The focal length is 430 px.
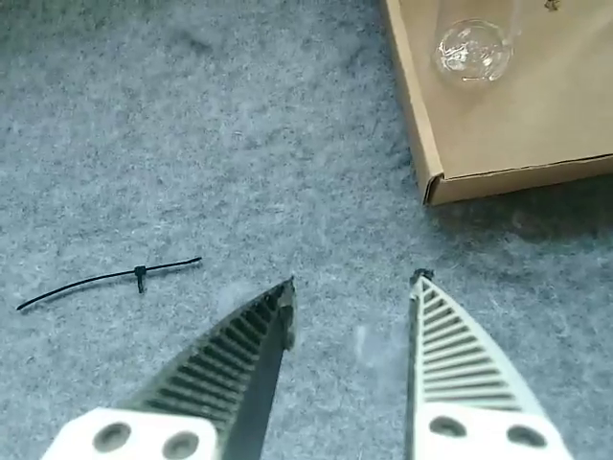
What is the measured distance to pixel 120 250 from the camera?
0.769ft

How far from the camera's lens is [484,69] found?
0.704 ft

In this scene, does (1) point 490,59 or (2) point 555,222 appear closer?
(2) point 555,222

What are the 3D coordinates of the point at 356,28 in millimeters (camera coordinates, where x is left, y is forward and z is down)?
(-27, 236, -110)

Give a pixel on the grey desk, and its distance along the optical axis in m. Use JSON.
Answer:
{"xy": [240, 144], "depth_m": 0.234}

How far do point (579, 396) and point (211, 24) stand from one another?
266mm

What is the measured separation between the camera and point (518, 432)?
0.075 metres

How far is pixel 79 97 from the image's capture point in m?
0.263

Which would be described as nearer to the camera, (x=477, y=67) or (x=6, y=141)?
(x=477, y=67)

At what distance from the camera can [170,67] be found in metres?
0.255

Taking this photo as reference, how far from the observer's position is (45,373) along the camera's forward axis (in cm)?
22.7

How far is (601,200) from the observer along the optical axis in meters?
0.192

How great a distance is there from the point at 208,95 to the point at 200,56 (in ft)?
0.087

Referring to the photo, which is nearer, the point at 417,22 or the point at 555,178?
the point at 555,178

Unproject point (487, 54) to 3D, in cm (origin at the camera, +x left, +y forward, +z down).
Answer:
(-9.0, 21.6, -8.8)

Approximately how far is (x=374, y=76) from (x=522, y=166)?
3.80 inches

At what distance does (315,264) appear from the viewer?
0.211 meters

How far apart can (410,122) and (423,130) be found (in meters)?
0.025

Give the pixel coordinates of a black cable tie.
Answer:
(140, 272)
